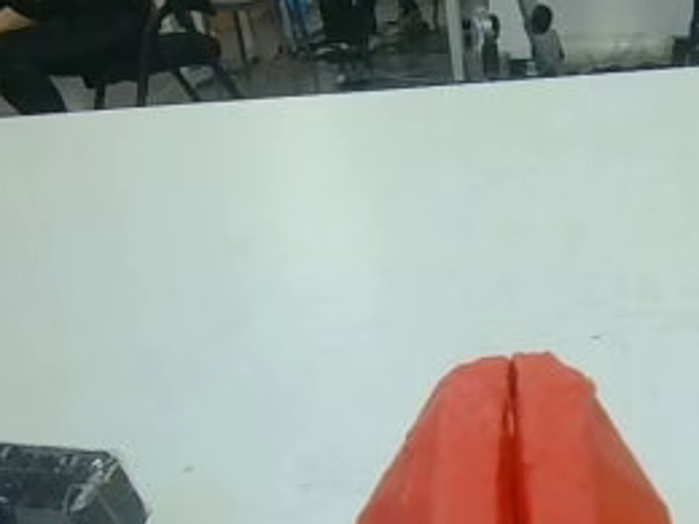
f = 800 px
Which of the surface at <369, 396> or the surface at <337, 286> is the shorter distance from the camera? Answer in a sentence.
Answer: Comparing the surface at <369, 396> and the surface at <337, 286>, the smaller distance from the camera belongs to the surface at <369, 396>.
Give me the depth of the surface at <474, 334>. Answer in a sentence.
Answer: From the lens, the surface at <474, 334> is about 29.4 cm away.
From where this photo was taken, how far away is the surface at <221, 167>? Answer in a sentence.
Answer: The camera is separated from the surface at <221, 167> by 54.9 cm.
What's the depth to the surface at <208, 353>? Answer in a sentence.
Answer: In camera coordinates, the surface at <208, 353> has a depth of 32.3 cm.
